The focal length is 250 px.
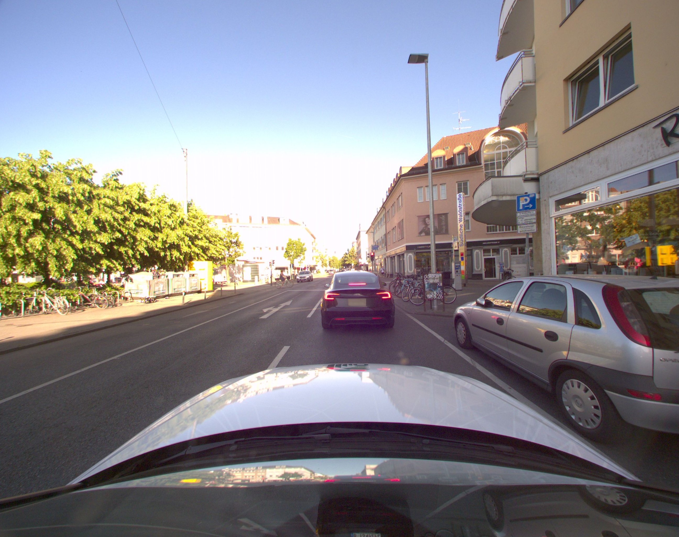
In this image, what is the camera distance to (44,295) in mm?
10512

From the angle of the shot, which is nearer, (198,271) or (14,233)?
(14,233)

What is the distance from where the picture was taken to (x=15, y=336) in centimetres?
700

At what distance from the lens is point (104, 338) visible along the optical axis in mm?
6516

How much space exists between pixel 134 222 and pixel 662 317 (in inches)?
748

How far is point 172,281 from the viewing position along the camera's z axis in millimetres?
15977

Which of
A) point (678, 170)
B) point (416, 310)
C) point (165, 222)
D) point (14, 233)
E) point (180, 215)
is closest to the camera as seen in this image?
point (678, 170)

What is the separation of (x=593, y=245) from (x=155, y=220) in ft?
68.8

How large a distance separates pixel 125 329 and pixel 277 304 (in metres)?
5.21

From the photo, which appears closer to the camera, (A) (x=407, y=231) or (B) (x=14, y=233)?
(B) (x=14, y=233)

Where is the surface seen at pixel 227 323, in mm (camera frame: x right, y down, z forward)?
(-3511, 1672, 7629)

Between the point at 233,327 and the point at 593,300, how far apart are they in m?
7.22

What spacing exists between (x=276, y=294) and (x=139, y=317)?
8.35 m

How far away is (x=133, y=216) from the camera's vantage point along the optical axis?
14.2 metres

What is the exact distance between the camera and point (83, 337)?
6.94 metres

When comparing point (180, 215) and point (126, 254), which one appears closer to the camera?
point (126, 254)

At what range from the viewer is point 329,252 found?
64.7 m

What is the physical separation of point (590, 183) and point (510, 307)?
20.6ft

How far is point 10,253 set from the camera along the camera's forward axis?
9.58 meters

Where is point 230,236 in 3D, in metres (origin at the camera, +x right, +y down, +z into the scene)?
(-15.08, -3.94, 33.72)

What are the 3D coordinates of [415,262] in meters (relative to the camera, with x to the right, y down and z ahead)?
(7.59, -0.45, 27.22)

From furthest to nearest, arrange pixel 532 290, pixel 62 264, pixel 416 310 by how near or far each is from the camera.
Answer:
pixel 62 264
pixel 416 310
pixel 532 290

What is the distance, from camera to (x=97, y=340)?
6.33 metres
